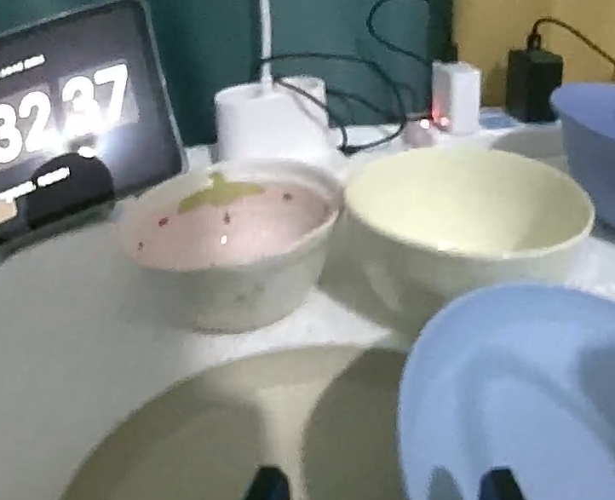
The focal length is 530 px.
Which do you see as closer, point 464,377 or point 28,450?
point 464,377

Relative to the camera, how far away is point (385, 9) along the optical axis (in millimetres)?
451

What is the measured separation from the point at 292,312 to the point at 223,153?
0.205 metres

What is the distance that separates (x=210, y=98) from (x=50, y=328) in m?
0.273

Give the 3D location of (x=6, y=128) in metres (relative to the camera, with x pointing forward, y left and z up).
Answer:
(0.364, 0.242, 0.108)

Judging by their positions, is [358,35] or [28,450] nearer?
[28,450]

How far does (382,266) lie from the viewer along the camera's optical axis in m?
0.224

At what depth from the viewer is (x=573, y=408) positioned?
0.164m

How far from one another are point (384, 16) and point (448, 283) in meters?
0.341

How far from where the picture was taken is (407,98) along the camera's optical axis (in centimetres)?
49.2

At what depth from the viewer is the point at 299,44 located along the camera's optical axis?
0.442 meters

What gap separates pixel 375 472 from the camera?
184mm

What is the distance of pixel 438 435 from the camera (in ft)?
0.457

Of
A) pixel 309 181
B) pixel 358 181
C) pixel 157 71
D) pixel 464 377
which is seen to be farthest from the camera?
pixel 157 71

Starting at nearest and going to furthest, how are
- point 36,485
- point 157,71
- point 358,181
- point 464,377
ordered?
point 464,377
point 36,485
point 358,181
point 157,71

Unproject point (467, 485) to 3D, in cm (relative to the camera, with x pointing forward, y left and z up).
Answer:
(12.9, -4.4, -6.4)

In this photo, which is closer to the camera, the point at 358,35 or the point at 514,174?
the point at 514,174

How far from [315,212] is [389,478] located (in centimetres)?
15.8

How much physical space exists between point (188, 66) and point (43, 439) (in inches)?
14.14

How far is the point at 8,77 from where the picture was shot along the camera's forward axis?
1.196ft

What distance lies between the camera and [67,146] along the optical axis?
383mm

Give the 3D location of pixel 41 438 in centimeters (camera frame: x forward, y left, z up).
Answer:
(21.6, 13.1, -8.2)

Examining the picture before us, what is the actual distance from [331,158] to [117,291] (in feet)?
0.689
